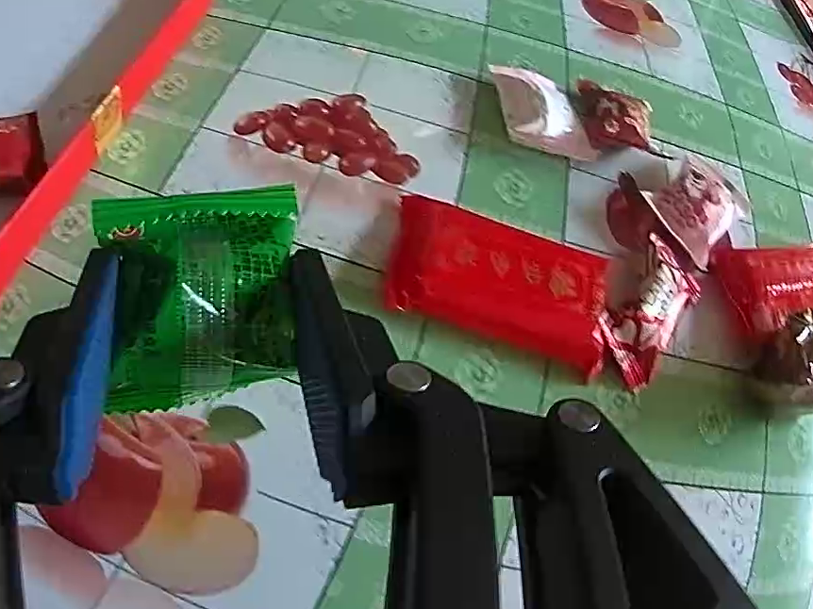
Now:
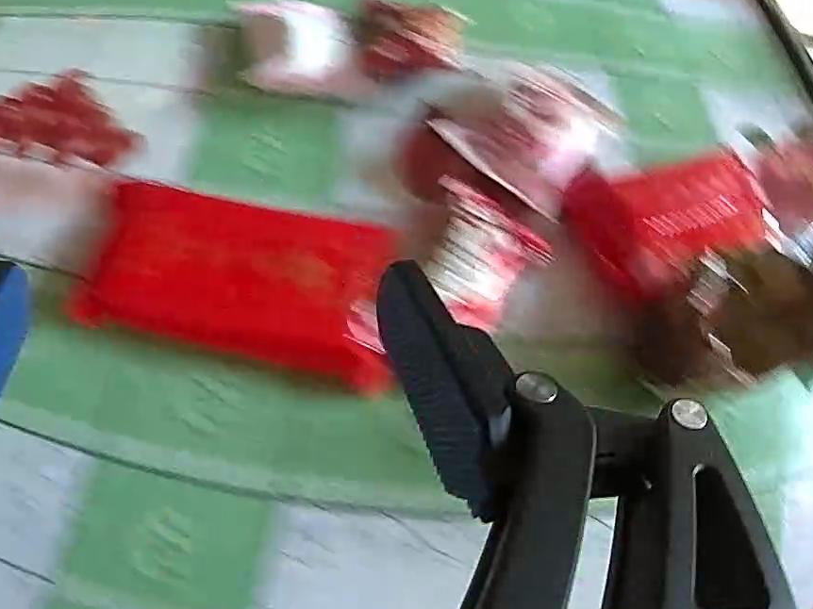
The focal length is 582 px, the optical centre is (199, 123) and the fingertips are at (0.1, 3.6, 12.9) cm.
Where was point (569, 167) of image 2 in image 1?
[716, 236]
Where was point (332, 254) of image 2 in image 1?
[578, 275]
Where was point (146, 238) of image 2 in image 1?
[442, 245]
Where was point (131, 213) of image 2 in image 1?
[426, 224]
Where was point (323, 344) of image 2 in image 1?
[577, 341]
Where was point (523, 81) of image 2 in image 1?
[692, 166]
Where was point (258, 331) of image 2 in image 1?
[532, 326]
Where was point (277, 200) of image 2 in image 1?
[532, 229]
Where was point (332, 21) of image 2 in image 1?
[559, 93]
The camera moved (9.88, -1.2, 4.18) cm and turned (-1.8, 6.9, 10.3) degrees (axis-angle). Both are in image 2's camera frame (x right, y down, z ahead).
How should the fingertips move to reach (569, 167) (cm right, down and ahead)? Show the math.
Same point in image 1: (716, 236)
Lens distortion: too large to triangulate
Depth by eye ≈ 18.7 cm
Right of the camera ≈ 14.0 cm
Down from the camera ≈ 1.7 cm
Offset = (right, down, depth) - fingertips = (14.0, 1.7, 18.7) - (0.1, 3.6, 12.9) = (13.9, -1.9, 5.8) cm
Is that point where the fingertips would close? no
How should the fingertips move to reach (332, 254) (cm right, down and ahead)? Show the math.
Same point in image 1: (578, 275)
Lens distortion: too large to triangulate
Depth by eye ≈ 17.8 cm
Right of the camera ≈ 4.2 cm
Down from the camera ≈ 4.2 cm
Offset = (right, down, depth) - fingertips = (4.2, 4.2, 17.8) - (0.1, 3.6, 12.9) = (4.1, 0.6, 4.9) cm
Is that point where the fingertips would close? no
